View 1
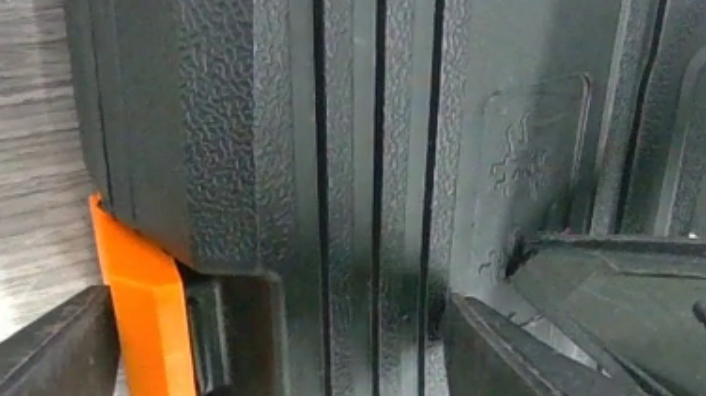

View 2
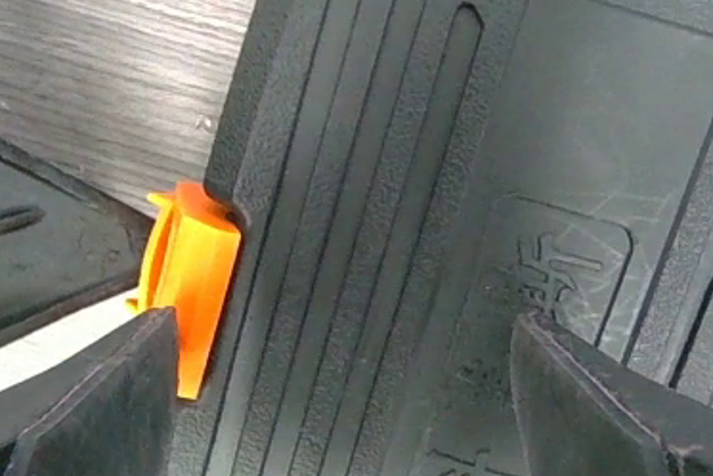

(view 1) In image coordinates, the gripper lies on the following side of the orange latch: right.
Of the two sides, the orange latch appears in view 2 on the left.
